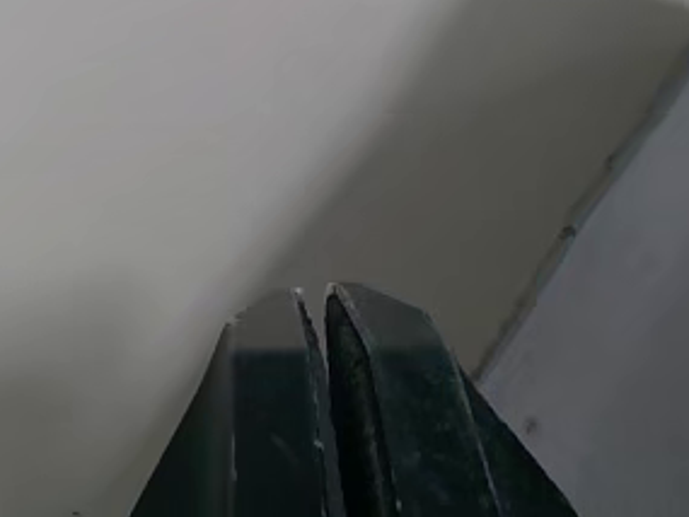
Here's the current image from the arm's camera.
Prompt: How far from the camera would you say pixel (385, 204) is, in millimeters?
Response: 149 millimeters.

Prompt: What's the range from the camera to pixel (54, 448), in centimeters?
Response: 12.7 centimeters.

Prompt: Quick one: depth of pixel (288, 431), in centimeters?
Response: 7.0 centimeters.

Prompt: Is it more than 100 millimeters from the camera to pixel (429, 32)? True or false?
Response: True.

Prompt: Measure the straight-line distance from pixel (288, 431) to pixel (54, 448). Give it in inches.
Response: 2.7 inches.

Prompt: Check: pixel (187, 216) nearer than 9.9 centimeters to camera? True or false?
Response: False.

